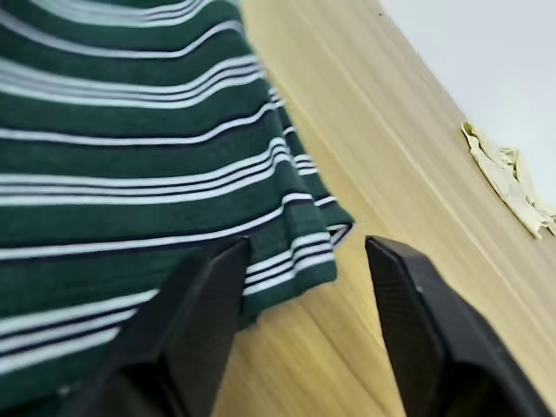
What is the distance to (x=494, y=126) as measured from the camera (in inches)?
20.31

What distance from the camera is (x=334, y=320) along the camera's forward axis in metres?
0.11

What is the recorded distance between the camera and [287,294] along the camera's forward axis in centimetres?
10.5

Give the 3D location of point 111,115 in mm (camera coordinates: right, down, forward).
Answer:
(-71, -44, 108)

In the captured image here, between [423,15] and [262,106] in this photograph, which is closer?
[262,106]

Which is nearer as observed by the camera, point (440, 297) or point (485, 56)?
point (440, 297)

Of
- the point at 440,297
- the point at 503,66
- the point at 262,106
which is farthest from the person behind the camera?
the point at 503,66

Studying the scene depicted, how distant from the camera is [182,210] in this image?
3.99 inches

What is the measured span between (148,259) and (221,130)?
0.07 meters

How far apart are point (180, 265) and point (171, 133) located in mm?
70

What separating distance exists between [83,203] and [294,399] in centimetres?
9.8

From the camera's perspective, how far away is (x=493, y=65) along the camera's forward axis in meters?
0.47

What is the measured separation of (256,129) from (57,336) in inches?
4.26

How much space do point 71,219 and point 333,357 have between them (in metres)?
0.11

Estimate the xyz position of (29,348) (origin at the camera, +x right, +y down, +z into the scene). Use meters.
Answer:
(-0.067, 0.033, 0.068)

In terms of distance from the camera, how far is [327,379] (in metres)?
0.10

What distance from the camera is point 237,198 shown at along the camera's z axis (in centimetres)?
11.3

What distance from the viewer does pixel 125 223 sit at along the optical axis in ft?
0.31

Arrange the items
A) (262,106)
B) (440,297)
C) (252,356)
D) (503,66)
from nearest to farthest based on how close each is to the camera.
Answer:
(440,297)
(252,356)
(262,106)
(503,66)

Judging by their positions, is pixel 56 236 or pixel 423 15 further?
pixel 423 15

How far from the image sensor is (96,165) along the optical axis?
9.6cm

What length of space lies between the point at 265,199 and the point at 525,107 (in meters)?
0.61

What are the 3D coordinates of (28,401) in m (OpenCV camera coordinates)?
(-0.068, 0.048, 0.068)
